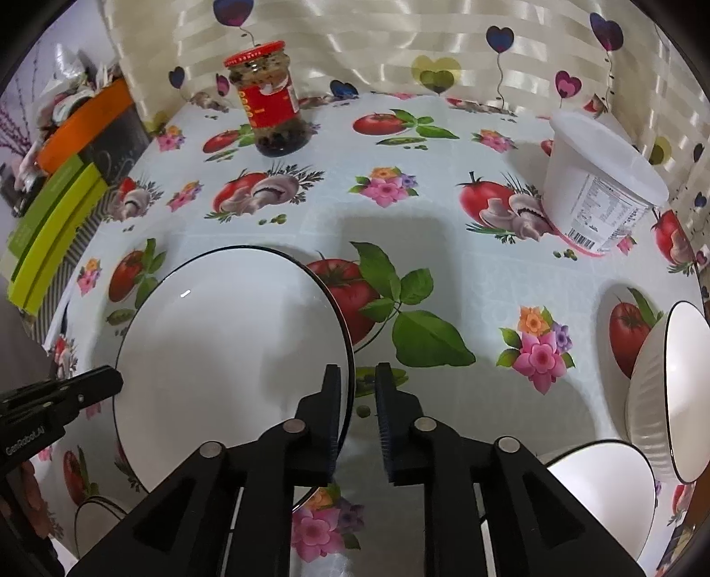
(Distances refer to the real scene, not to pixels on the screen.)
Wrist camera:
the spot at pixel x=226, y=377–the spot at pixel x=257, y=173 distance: 0.223 m.
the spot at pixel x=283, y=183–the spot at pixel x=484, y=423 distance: 0.263 m.
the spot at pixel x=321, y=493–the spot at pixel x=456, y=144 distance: 0.337 m.
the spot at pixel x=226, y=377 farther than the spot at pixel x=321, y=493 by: 0.031 m.
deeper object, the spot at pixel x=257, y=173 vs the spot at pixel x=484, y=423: The spot at pixel x=257, y=173.
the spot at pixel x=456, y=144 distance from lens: 0.253 m.
